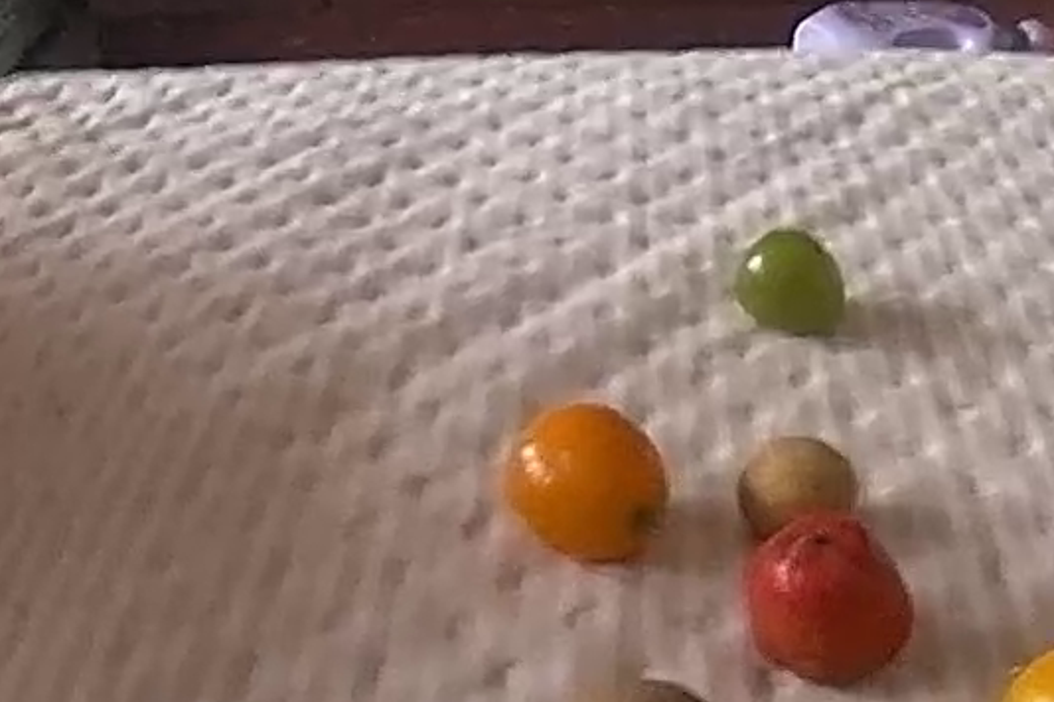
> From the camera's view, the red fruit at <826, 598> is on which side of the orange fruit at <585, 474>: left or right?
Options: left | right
right
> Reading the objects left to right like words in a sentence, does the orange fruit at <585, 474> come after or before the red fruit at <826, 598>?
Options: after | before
before
